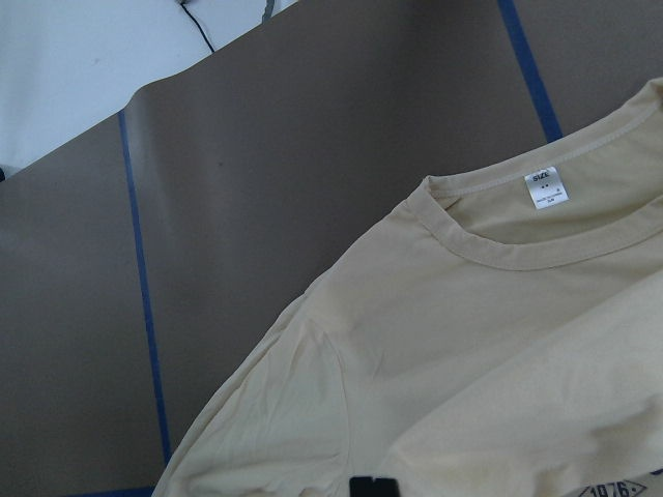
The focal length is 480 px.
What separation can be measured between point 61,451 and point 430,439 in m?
0.474

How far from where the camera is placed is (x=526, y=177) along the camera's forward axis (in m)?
0.329

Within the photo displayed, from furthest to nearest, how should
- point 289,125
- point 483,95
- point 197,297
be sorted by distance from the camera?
1. point 197,297
2. point 289,125
3. point 483,95

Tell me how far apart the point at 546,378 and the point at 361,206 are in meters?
0.197

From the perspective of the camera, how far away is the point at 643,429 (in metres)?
0.265

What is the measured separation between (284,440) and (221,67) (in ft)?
1.152

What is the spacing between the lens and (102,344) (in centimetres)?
50.8

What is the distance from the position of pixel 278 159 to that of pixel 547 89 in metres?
0.222

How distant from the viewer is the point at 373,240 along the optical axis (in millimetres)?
363

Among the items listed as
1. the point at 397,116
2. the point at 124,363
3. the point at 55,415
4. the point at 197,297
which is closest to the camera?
the point at 397,116

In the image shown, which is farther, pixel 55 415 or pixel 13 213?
pixel 13 213

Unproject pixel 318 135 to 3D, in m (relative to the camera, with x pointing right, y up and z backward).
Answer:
(-0.012, 0.096, -0.413)

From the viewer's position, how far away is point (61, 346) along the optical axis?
0.539m

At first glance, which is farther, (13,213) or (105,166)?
(13,213)

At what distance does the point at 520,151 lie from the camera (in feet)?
1.099

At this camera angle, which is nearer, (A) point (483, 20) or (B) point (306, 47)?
(A) point (483, 20)

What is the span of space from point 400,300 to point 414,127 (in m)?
0.135

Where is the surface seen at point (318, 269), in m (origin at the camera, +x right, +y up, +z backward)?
(-0.012, -0.019, -0.400)

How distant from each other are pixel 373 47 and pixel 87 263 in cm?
38.3

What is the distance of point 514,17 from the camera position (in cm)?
34.6

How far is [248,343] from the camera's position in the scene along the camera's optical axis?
424mm

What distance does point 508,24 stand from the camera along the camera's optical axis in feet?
1.140

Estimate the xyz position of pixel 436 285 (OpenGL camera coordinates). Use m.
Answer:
(0.075, -0.028, -0.347)
